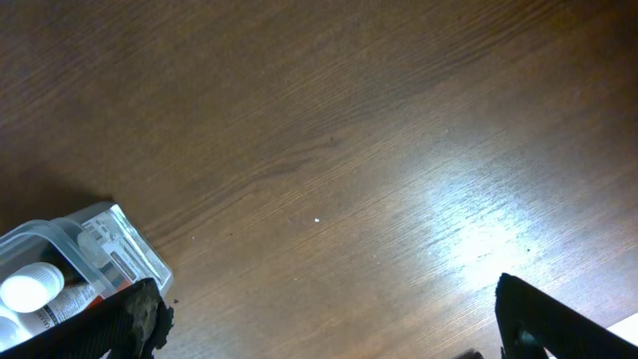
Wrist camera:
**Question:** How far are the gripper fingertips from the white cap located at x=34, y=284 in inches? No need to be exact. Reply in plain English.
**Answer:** The gap from the gripper tips to the white cap located at x=34, y=284 is around 9 in.

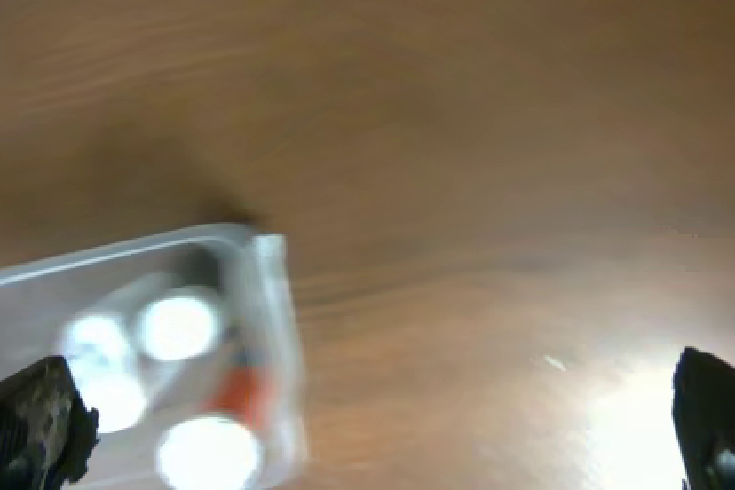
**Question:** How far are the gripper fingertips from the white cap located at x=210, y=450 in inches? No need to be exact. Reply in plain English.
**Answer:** The gap from the gripper tips to the white cap located at x=210, y=450 is around 7 in.

